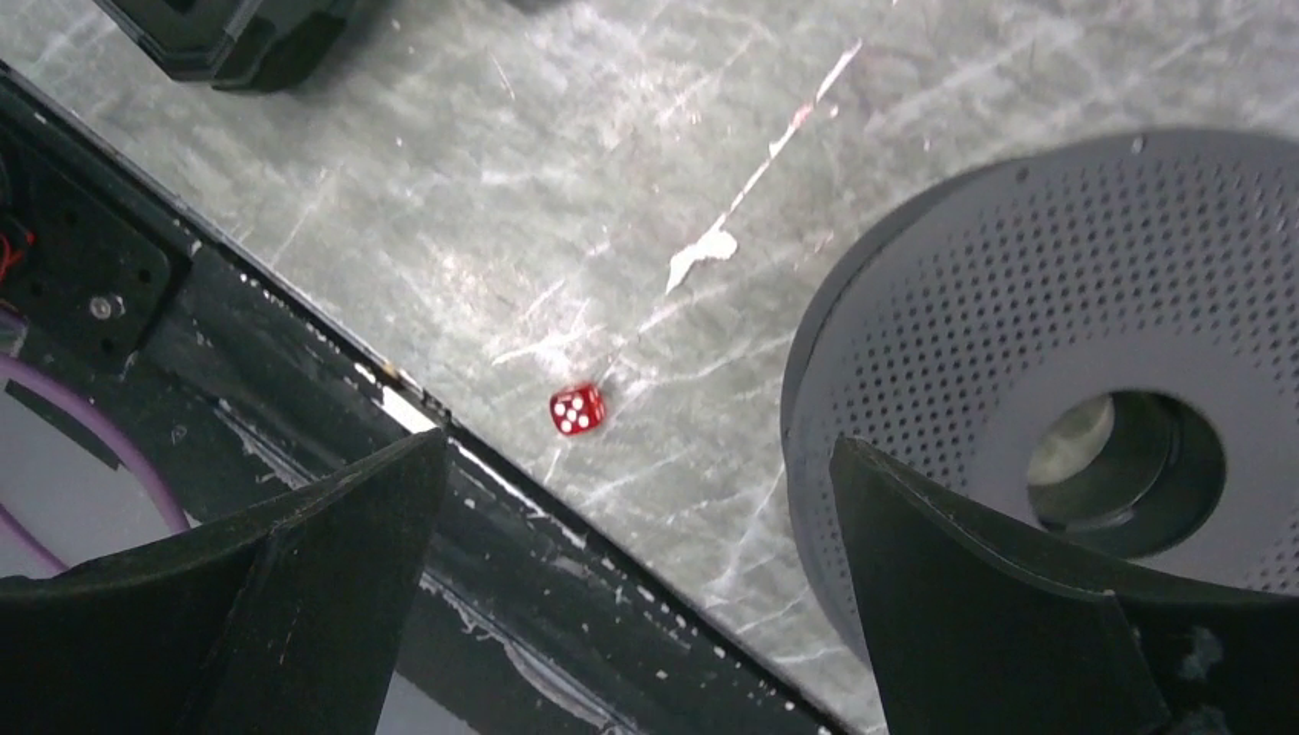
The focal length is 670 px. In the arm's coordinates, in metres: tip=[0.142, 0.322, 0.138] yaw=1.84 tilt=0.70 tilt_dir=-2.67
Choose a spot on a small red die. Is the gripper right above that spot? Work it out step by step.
Small red die: pixel (579, 401)
Going straight down, the gripper lands at: (700, 352)
Error right in the image ~ -0.047 m
Error up in the image ~ -0.018 m
Image right, in the arm's axes = (cos(yaw), sin(yaw)) = (cos(1.84), sin(1.84)) = (-0.266, 0.964)
Image up, in the arm's axes = (-sin(yaw), cos(yaw)) = (-0.964, -0.266)
Move = error right * image right + error up * image up = -0.047 * (-0.266, 0.964) + (-0.018) * (-0.964, -0.266) = (0.030, -0.041) m
Target = tip + move = (0.142, 0.322) + (0.030, -0.041) = (0.172, 0.281) m
Distance to move = sqrt(0.030**2 + (-0.041)**2) = 0.051 m
Lined up (within 0.02 m)? 0.051 >= 0.02, so no
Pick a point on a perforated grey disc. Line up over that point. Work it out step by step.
Perforated grey disc: pixel (1089, 279)
Going straight down, the gripper lands at: (700, 352)
Error right in the image ~ 0.116 m
Error up in the image ~ 0.036 m
Image right, in the arm's axes = (cos(yaw), sin(yaw)) = (cos(1.84), sin(1.84)) = (-0.266, 0.964)
Image up, in the arm's axes = (-sin(yaw), cos(yaw)) = (-0.964, -0.266)
Move = error right * image right + error up * image up = 0.116 * (-0.266, 0.964) + 0.036 * (-0.964, -0.266) = (-0.066, 0.102) m
Target = tip + move = (0.142, 0.322) + (-0.066, 0.102) = (0.076, 0.424) m
Distance to move = sqrt((-0.066)**2 + 0.102**2) = 0.121 m
Lined up before the move (within 0.02 m)? 0.121 >= 0.02, so no
